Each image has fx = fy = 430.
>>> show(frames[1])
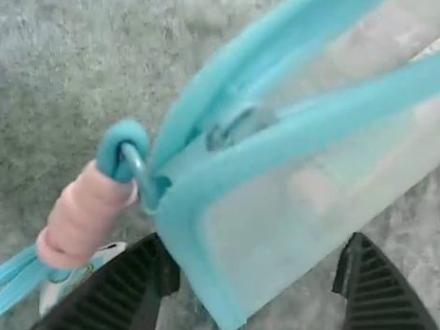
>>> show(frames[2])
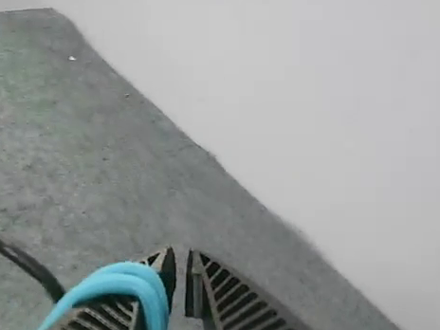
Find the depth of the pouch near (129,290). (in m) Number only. 0.103
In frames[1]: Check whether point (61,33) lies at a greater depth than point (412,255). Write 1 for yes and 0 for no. 0
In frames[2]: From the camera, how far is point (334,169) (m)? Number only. 0.461
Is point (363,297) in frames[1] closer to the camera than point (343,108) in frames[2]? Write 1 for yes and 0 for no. 1
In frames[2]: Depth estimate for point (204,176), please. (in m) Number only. 0.522
